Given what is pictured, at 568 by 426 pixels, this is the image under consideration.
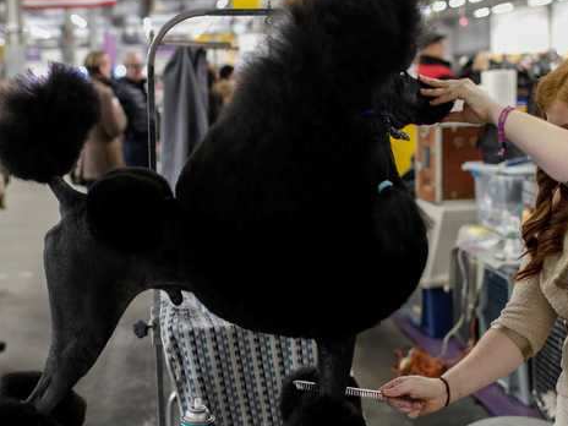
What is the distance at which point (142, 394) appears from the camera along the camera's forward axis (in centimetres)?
428

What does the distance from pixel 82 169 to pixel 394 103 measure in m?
4.51

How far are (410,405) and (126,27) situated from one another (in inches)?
1134

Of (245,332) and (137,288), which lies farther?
(245,332)

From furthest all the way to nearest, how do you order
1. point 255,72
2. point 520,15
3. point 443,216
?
point 520,15 > point 443,216 > point 255,72

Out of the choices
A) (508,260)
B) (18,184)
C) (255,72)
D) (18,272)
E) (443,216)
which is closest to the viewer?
(255,72)

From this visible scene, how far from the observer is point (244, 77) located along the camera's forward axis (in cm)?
119

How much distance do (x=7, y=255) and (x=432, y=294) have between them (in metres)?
4.68

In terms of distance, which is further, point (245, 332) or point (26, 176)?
point (245, 332)

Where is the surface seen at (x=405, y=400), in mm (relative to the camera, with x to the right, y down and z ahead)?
(222, 342, 1537)

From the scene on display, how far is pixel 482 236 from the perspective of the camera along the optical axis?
166 inches

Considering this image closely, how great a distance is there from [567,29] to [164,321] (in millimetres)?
16238

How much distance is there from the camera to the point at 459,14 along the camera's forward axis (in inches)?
318

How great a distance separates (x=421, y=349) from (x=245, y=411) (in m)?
2.37

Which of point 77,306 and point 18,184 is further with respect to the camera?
point 18,184

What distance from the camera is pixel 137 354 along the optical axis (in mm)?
4975

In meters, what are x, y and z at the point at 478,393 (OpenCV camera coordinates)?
(0.91, 0.84, 3.94)

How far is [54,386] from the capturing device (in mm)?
1449

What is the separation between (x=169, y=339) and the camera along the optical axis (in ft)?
7.89

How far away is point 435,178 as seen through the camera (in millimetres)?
4968

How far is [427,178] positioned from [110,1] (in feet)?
21.6

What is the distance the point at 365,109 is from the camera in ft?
3.71

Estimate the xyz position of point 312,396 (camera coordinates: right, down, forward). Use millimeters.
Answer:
(48, 304, 1405)
